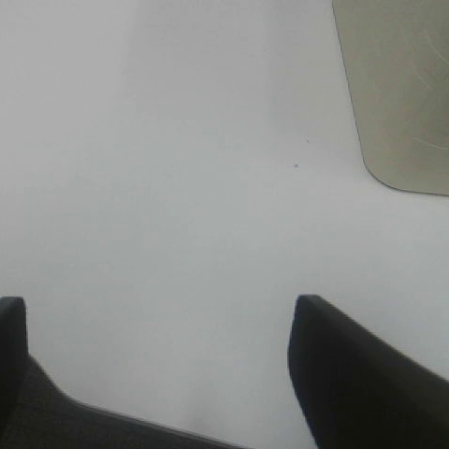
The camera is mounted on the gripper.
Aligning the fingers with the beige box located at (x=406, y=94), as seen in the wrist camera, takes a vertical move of 0.026 meters up.
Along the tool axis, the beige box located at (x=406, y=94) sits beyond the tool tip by 0.260 meters.
